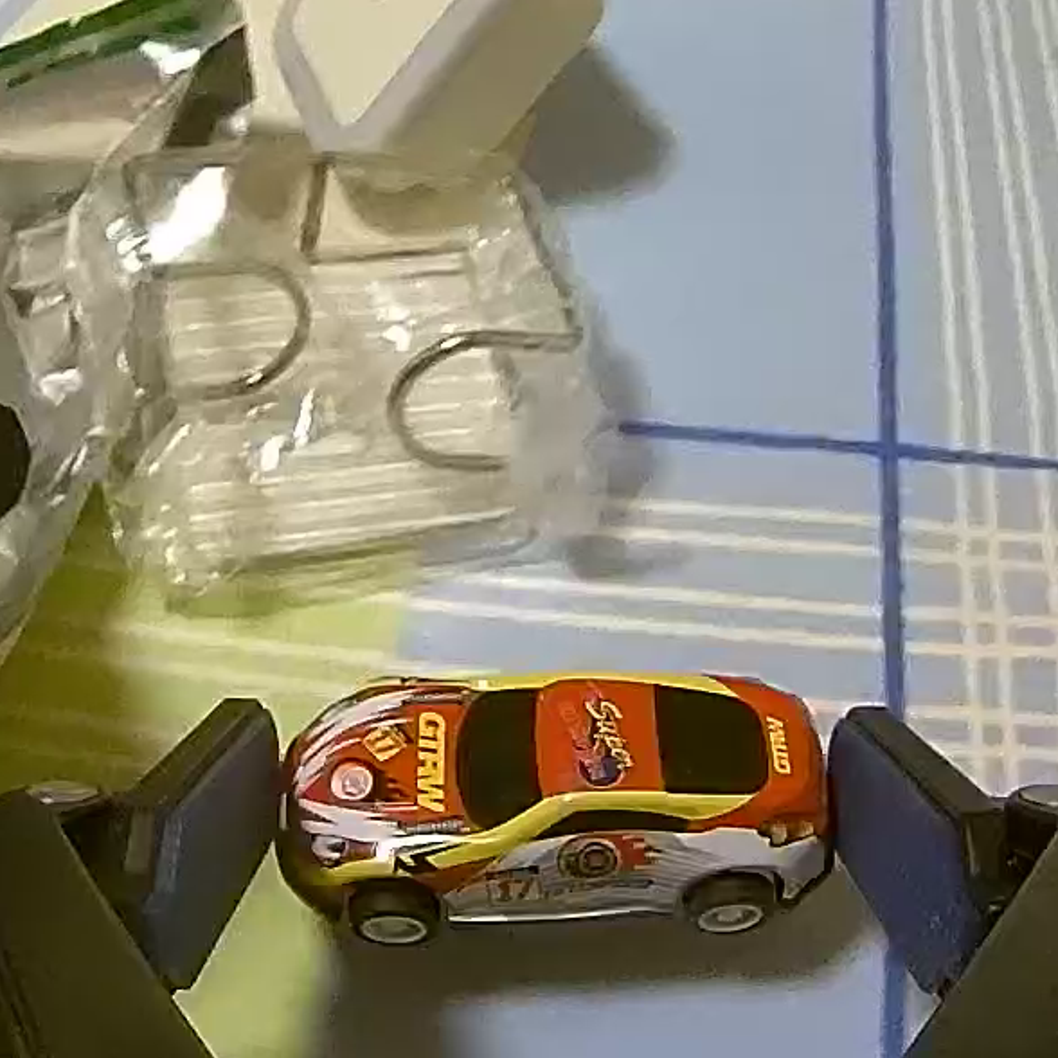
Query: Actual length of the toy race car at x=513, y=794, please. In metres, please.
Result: Somewhere around 0.054 m.
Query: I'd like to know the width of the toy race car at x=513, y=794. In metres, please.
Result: 0.025 m
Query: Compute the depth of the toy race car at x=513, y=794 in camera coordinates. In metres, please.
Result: I'd estimate 0.125 m.
